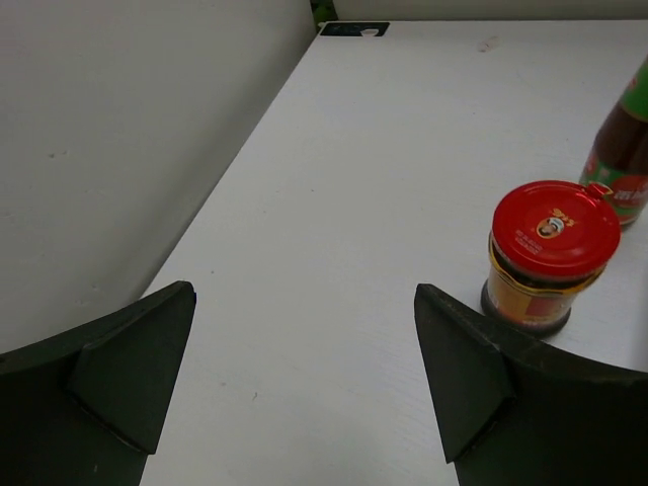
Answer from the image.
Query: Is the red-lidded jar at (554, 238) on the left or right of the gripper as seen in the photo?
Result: right
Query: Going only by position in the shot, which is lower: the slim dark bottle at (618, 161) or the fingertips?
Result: the fingertips
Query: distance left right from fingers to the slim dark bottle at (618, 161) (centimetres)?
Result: 22.2 cm right
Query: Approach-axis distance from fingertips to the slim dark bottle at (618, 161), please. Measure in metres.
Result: 0.147 m
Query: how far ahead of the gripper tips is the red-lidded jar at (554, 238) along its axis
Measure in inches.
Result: 2.5 in
